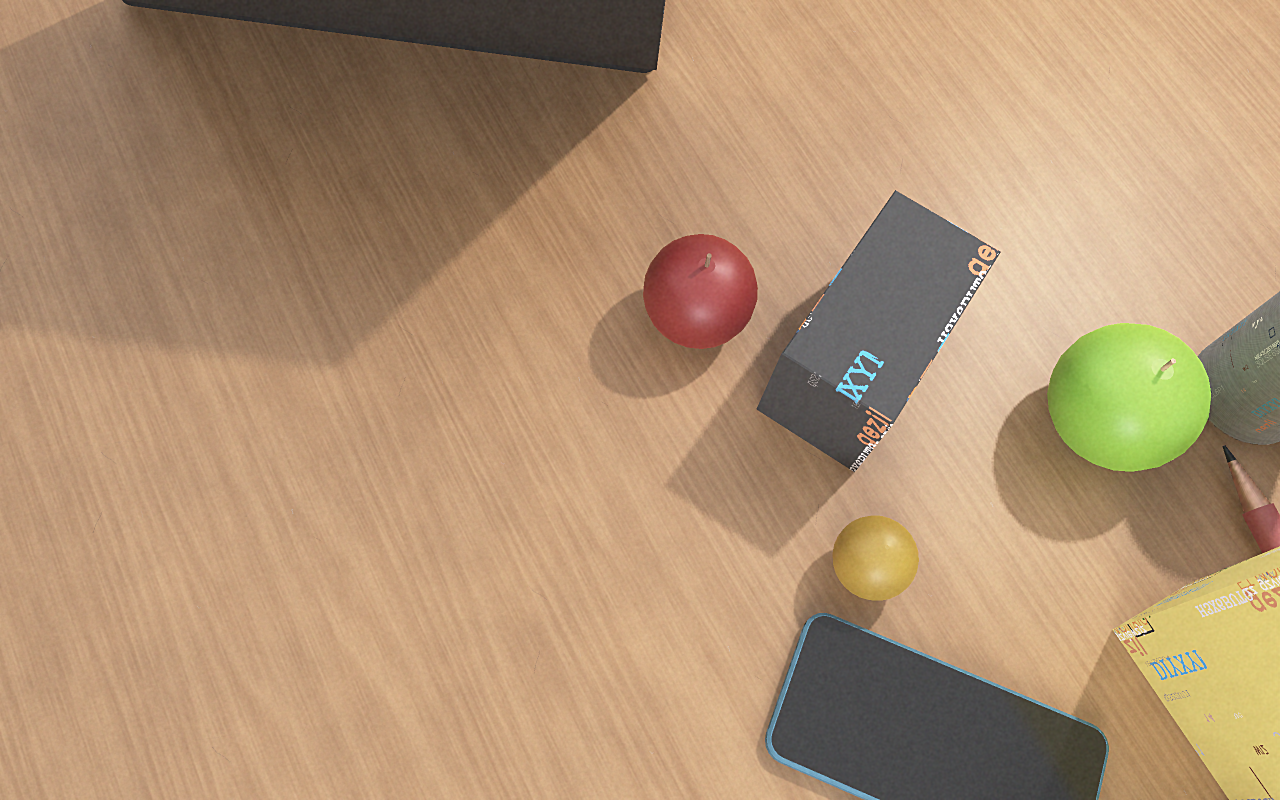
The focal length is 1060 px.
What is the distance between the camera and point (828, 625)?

53.5 cm

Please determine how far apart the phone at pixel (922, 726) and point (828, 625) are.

6.5 cm

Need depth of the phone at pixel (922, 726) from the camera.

51.9 cm

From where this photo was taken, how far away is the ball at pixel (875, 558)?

51.6 cm

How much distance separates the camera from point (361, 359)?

58.2 cm

